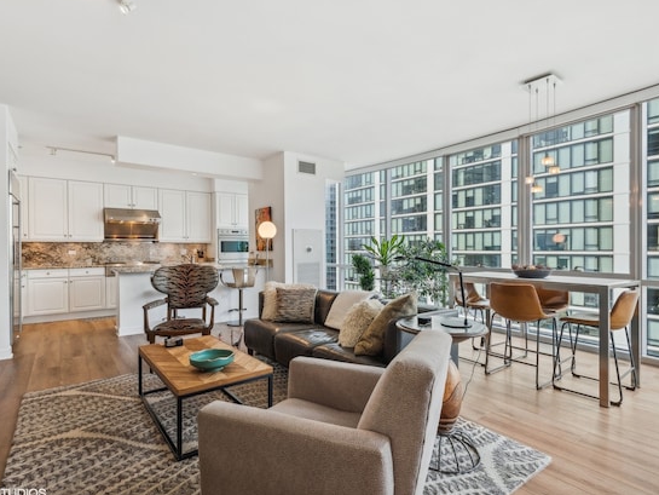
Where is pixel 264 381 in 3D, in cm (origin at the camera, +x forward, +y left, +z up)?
(322, 56, -116)

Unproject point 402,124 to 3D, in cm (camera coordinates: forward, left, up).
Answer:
(464, -91, 154)

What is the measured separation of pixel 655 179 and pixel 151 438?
193 inches

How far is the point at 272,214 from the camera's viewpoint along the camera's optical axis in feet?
20.1

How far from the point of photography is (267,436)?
51.2 inches

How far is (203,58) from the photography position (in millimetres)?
3041

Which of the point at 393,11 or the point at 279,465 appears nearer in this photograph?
the point at 279,465

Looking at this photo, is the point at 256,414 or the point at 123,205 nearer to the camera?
the point at 256,414

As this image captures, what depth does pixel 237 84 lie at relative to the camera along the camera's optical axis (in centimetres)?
352

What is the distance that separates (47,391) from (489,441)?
3348 millimetres

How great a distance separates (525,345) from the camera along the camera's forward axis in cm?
425

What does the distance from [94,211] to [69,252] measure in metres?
0.86

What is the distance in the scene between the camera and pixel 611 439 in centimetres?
228

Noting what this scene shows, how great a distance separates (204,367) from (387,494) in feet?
4.69

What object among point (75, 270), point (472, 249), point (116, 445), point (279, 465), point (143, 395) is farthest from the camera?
point (75, 270)

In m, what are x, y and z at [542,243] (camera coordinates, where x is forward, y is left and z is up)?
(4.57, -2.63, 0.05)

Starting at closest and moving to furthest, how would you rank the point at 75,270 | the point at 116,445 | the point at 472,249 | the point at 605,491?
the point at 605,491 → the point at 116,445 → the point at 472,249 → the point at 75,270

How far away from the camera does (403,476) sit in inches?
45.6

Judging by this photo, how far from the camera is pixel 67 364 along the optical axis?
12.4ft

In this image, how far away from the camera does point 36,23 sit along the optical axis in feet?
8.37

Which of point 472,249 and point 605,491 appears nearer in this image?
point 605,491

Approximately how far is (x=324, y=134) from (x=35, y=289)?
5140 millimetres

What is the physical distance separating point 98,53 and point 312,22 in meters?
1.75
